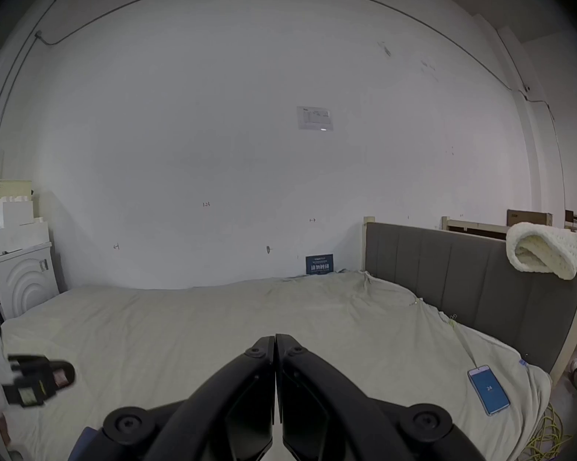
- Estimate depth: pixel [198, 281]. Round it.
- 45 inches
- what is distance of pixel [223, 199] to the camera
Round it.
- 45 inches
- Which one is closer up, pixel [151, 236] or pixel [311, 301]?
- Pixel [311, 301]
